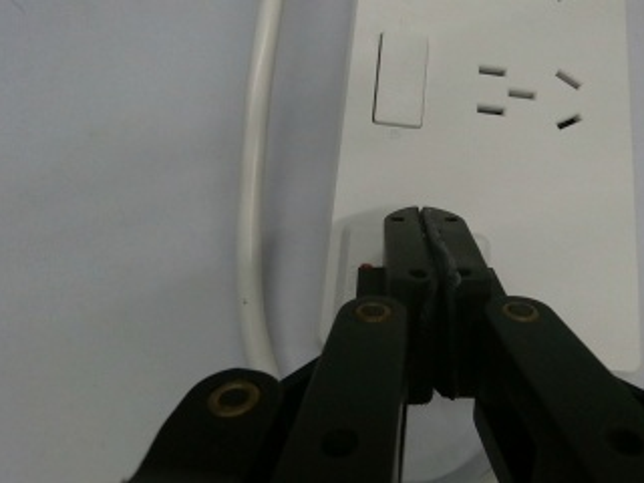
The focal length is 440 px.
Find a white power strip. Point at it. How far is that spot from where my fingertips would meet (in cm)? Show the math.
Where the fingertips would meet: at (430, 266), depth ~ 11.2 cm
White power strip: at (486, 123), depth ~ 12.4 cm
Forward = object depth - fingertip depth = 12.4 - 11.2 = 1.2 cm
Right of the fingertips ~ 1.7 cm
Down from the fingertips ~ -4.0 cm
Straight-line distance = sqrt(forward**2 + right**2 + down**2) = sqrt(1.2**2 + 1.7**2 + (-4.0)**2) = 4.5 cm
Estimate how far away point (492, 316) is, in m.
0.074
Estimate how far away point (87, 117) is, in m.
0.138
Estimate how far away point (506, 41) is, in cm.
13.1
